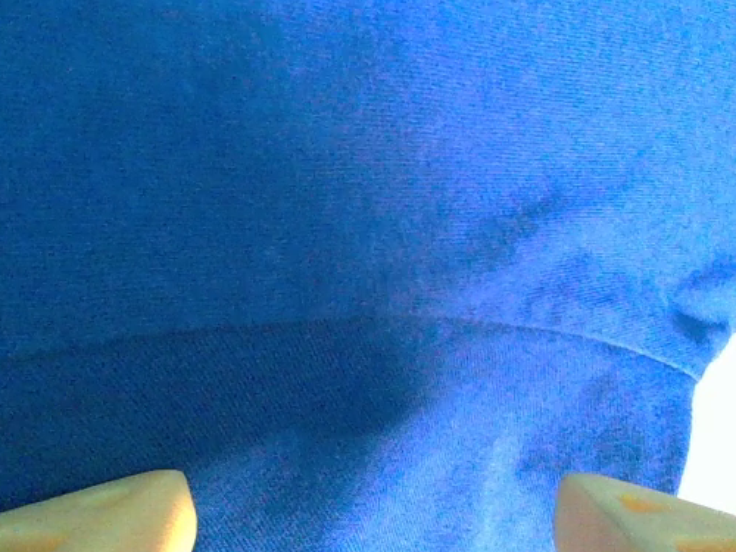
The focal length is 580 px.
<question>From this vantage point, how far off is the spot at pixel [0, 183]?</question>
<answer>7.1 centimetres</answer>
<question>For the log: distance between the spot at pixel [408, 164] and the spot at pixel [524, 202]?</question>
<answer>2.7 centimetres</answer>
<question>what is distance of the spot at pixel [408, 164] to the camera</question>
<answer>9.8 centimetres</answer>
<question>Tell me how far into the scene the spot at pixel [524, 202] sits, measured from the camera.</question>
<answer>11.1 centimetres</answer>
